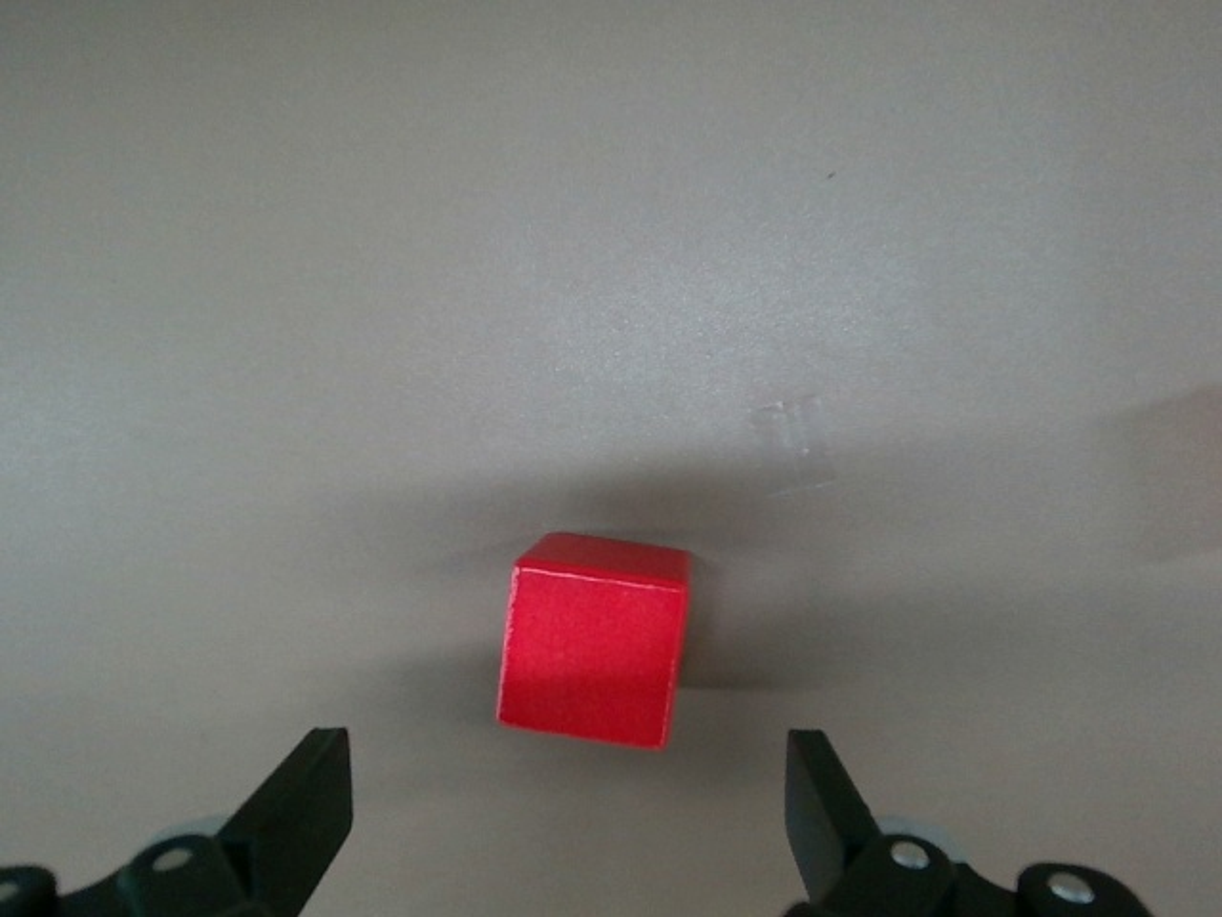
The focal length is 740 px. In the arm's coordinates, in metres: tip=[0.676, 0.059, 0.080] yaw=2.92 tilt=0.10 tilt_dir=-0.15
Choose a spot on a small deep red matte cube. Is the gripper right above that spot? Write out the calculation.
Small deep red matte cube: at (596, 619)
Where the gripper would land: (595, 675)
Offset right in the picture ≈ 0.002 m
Offset up in the picture ≈ 0.016 m
Picture right, in the arm's axes = (cos(yaw), sin(yaw)) = (cos(2.92), sin(2.92)) = (-0.976, 0.220)
Picture up, in the arm's axes = (-sin(yaw), cos(yaw)) = (-0.220, -0.976)
Move = offset right * picture right + offset up * picture up = 0.002 * (-0.976, 0.220) + 0.016 * (-0.220, -0.976) = (-0.005, -0.015) m
Goal = tip + move = (0.676, 0.059) + (-0.005, -0.015) = (0.671, 0.044) m
Length of the move = sqrt((-0.005)^2 + (-0.015)^2) = 0.016 m
Lined up (within 0.02 m)? 0.016 < 0.02, so yes
